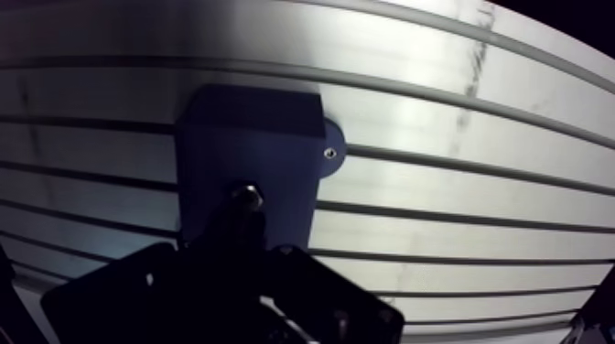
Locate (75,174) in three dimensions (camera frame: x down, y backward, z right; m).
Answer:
(-0.006, -0.258, -0.199)

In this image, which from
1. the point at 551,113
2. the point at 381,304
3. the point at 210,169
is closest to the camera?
the point at 381,304

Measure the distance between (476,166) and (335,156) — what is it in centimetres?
11.7

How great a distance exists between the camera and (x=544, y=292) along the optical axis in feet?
1.139

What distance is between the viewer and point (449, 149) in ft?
0.800

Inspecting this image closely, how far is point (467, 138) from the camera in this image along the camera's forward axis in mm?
238

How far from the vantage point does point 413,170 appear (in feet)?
0.833

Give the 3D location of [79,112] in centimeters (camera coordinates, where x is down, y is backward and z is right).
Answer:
(-5.3, -22.6, -17.3)

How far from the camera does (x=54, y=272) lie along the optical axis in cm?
32.5

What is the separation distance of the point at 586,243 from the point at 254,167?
381 mm

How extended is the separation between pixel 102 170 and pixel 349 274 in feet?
0.774

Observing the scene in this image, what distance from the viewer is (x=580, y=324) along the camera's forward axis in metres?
0.384

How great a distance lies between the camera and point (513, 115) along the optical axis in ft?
0.760

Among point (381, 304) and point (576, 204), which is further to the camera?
point (576, 204)

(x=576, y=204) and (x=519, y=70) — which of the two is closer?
(x=519, y=70)

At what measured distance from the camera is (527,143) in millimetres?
239

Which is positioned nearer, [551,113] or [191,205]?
[191,205]

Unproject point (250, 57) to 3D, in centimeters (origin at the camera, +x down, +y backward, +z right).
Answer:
(-7.9, -21.1, -3.4)

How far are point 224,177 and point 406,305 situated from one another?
0.257 m

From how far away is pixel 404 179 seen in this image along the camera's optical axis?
25.8 cm

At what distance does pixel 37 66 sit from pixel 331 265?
1.000ft

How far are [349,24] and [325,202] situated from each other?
13.6 cm

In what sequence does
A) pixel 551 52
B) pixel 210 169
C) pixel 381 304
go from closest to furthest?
pixel 381 304 < pixel 210 169 < pixel 551 52
